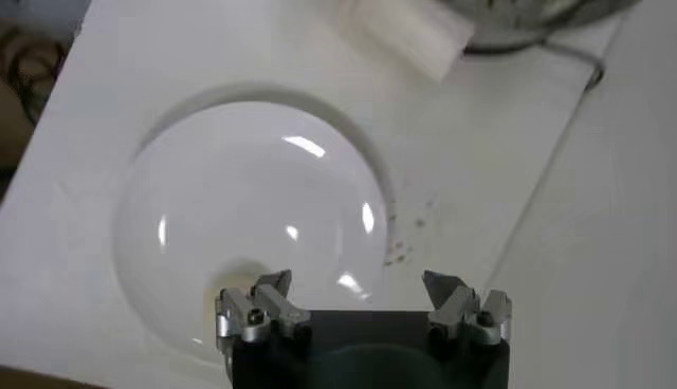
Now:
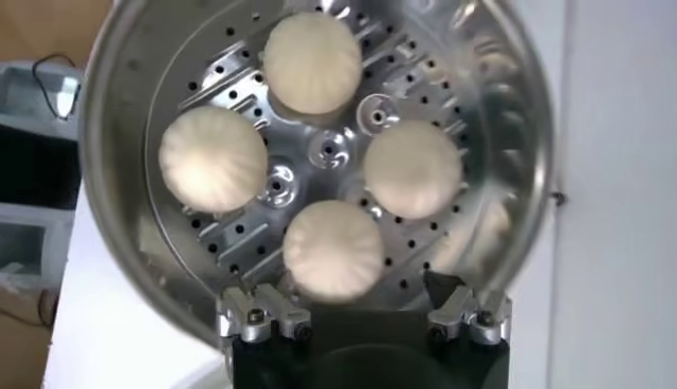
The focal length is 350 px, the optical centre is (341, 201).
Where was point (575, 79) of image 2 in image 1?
out of view
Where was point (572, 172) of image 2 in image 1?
[613, 60]
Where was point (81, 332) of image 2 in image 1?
out of view
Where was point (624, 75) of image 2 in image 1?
out of view
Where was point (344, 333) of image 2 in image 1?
on the gripper
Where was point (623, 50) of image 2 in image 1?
out of view
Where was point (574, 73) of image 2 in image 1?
out of view
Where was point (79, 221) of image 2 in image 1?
out of view
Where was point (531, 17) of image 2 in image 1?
out of view
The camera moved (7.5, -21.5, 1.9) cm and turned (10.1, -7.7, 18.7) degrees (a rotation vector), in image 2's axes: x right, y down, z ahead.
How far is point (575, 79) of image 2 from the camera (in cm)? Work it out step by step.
Match in image 1: out of view, so can't triangulate
Depth ≈ 49.6 cm
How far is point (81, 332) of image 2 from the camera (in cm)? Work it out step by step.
Match in image 1: out of view, so can't triangulate
Depth ≈ 38.3 cm
